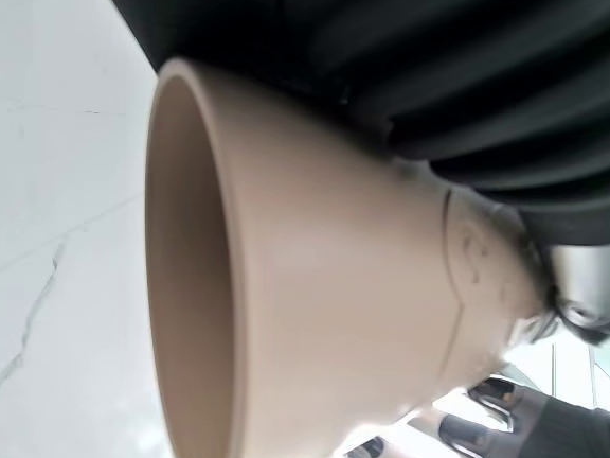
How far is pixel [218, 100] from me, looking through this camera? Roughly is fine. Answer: 0.06 m
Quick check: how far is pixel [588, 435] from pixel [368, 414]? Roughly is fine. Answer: 0.11 m
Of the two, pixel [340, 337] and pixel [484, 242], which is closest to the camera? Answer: pixel [340, 337]
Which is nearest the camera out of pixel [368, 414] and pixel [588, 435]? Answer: pixel [368, 414]
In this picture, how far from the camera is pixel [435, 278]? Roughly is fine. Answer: 0.07 m
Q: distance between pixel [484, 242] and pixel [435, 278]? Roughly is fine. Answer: 0.02 m
